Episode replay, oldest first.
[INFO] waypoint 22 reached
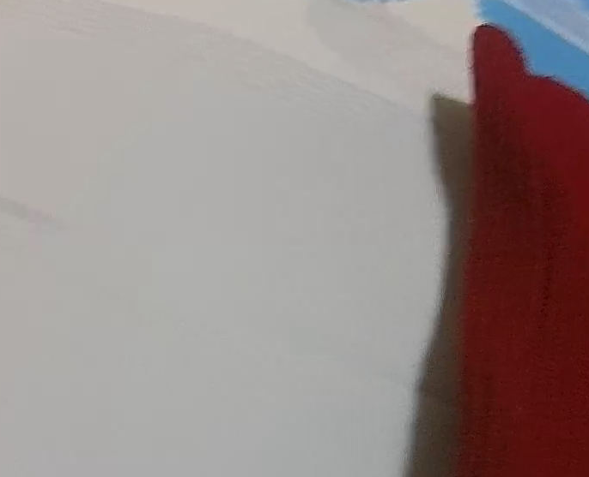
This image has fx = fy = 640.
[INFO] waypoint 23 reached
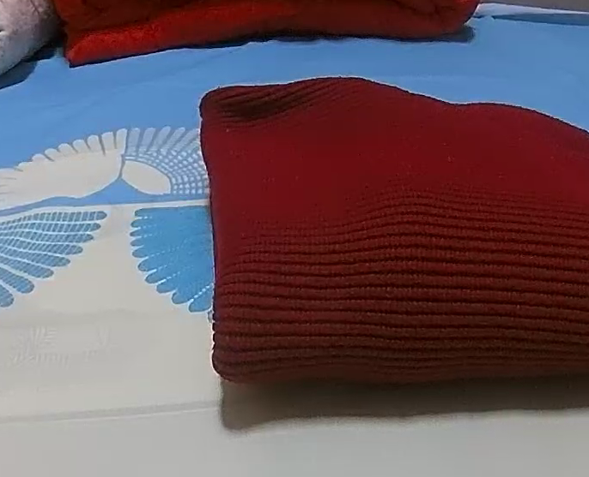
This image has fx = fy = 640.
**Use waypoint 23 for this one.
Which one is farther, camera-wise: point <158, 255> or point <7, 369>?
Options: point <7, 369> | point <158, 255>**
point <158, 255>

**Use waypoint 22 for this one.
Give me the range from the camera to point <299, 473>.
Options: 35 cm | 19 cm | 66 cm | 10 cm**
19 cm

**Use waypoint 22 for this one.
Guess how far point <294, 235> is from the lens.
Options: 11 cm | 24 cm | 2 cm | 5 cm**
24 cm

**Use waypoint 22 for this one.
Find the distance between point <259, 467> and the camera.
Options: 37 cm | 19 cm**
19 cm

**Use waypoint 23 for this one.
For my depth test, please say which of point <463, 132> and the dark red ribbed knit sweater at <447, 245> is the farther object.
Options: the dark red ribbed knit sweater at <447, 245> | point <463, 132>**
point <463, 132>

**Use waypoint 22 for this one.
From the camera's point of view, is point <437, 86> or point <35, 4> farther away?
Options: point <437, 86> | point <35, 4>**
point <437, 86>

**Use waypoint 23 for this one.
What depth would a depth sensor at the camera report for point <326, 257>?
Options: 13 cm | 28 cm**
28 cm

